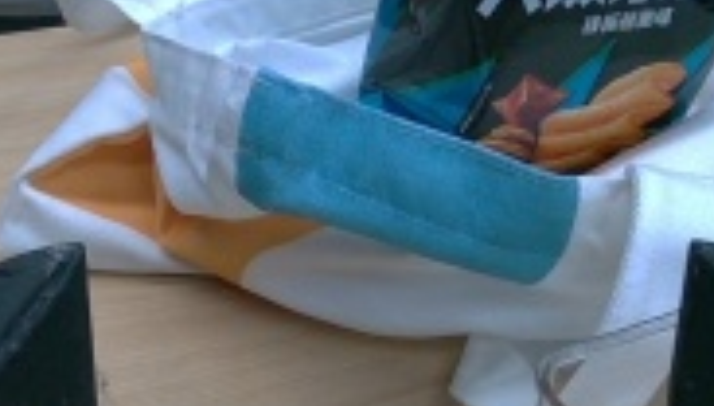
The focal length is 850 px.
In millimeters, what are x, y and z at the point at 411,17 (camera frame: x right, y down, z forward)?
(17, -61, 284)

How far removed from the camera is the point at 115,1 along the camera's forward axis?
31.5 centimetres

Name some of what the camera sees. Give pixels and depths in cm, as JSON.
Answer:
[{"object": "white tote bag", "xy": [349, 169], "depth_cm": 22.6}]

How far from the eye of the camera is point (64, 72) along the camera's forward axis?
0.456 m

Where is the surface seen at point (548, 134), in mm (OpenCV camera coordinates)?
(66, -23, 302)

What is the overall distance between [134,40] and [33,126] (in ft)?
0.361

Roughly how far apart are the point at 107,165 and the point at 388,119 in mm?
138

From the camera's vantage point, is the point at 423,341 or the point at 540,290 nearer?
the point at 540,290

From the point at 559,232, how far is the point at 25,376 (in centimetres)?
16.8

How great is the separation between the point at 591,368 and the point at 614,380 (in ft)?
0.035

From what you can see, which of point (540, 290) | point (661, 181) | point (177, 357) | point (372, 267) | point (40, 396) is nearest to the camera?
point (40, 396)

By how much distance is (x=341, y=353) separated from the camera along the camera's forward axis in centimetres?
29.3

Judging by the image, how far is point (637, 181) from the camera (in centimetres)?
21.4

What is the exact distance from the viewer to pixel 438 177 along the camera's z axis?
222mm

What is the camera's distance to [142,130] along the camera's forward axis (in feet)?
1.016

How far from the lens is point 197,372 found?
0.920ft

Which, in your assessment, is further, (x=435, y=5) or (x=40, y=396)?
(x=435, y=5)

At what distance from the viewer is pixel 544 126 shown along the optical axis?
0.299 metres
